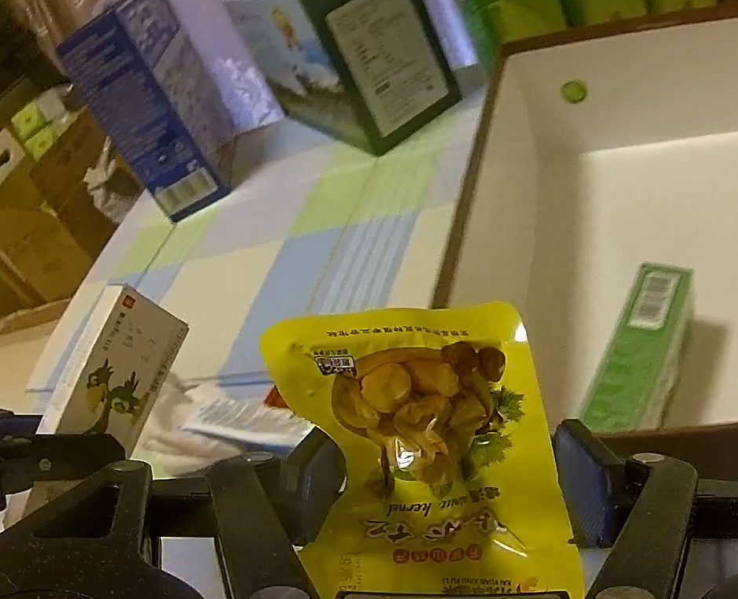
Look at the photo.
**Depth of the surface at (21, 101) minus depth of the surface at (102, 71)? Measure in cm.**
116.1 centimeters

**how far away is the surface at (21, 101) from the surface at (598, 46)
Measure in cm.**
203.6 centimeters

**How far is the surface at (598, 46) from me, looking through this camera? Measure in cm.**
39.7 centimeters

**Is the surface at (105, 293) nearer than 44 centimeters to the camera or not? True or false?**
True

**How far from the surface at (414, 194) is the surface at (105, 293)? Measure in cm.**
35.3 centimeters

**Report the depth value at the surface at (414, 194). Measure in cm.**
54.7 centimeters

